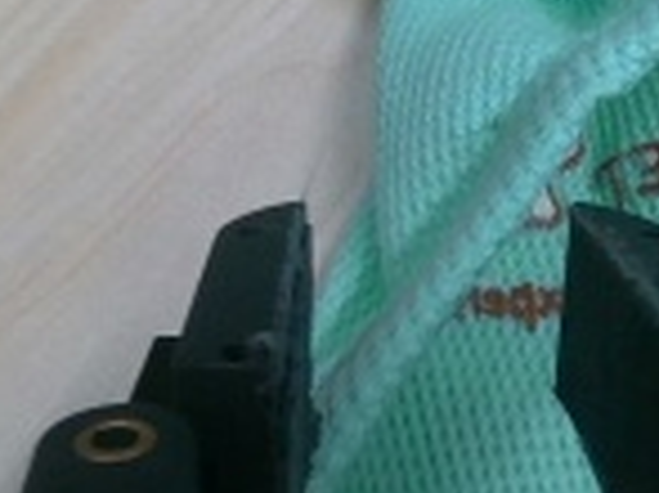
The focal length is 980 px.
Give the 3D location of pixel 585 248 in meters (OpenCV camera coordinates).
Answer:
(0.026, 0.000, 0.097)

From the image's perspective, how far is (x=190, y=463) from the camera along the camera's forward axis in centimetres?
6.8

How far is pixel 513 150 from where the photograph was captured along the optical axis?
0.13 metres

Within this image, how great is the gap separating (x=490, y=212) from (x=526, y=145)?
0.01m

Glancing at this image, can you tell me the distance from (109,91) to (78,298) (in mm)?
39

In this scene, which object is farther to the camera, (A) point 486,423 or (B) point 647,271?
(A) point 486,423

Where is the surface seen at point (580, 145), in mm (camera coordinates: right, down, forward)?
(39, -16, 149)

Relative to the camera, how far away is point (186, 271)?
0.514 ft

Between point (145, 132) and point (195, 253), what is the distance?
2.5 centimetres

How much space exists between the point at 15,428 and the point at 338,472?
0.178 ft

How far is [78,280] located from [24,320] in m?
0.01

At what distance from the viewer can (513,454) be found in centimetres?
11.6

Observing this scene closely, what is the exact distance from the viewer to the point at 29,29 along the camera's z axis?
6.94 inches

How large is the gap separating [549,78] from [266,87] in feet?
0.17

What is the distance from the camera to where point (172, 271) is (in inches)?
6.17

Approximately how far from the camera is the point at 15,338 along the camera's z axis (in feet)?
0.50

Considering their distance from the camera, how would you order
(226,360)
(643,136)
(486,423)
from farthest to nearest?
(643,136) > (486,423) > (226,360)

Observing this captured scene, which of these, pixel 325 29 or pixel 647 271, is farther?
pixel 325 29

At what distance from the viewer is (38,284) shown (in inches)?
6.14

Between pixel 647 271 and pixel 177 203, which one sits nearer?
pixel 647 271

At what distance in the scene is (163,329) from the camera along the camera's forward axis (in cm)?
15.3

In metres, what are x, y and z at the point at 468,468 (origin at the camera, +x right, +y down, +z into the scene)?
(0.017, 0.027, 0.117)

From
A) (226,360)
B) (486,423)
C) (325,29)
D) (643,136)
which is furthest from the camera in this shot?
(325,29)
